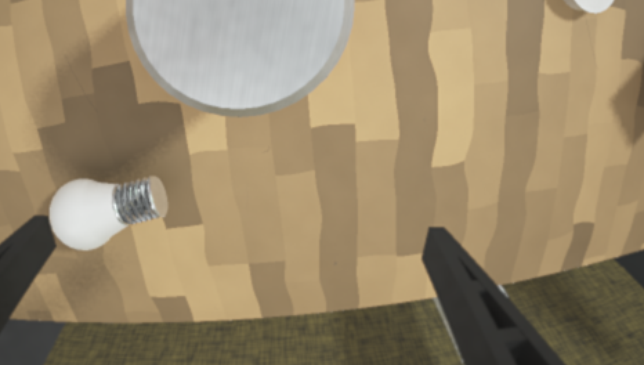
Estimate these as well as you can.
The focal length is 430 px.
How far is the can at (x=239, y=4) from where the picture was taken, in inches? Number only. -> 4.8
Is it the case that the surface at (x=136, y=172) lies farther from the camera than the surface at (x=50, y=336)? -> no
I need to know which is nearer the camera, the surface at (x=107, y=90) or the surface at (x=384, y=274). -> surface at (x=107, y=90)
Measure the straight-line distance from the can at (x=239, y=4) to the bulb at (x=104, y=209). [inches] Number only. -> 6.3
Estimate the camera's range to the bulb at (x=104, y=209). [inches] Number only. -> 8.8
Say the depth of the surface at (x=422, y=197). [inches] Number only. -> 11.1
